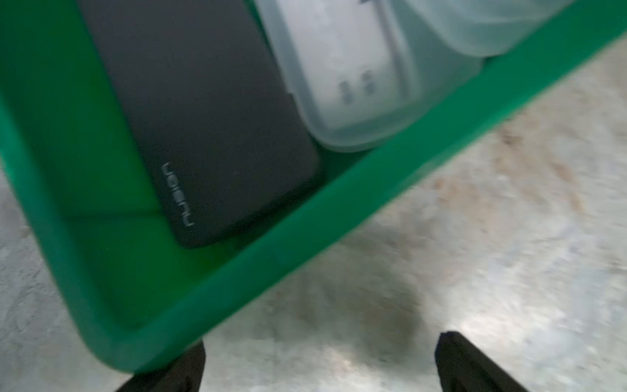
A string stretched from the spot at pixel (121,272) to the spot at pixel (134,52) would measure 95mm.
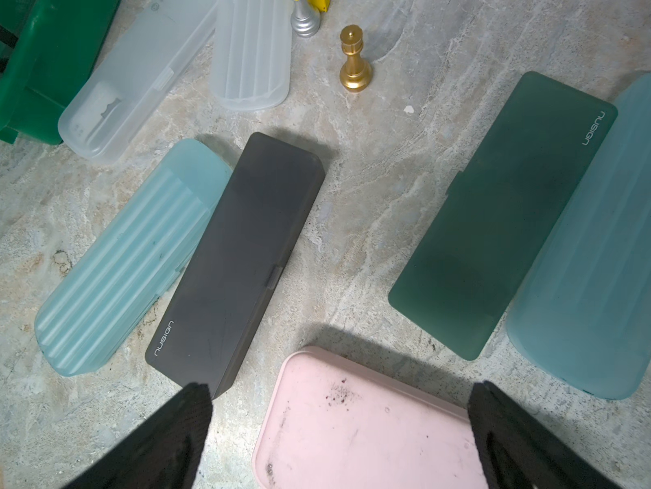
A string stretched from the spot at pixel (543,470) to the spot at pixel (618,168) would measure 222mm.
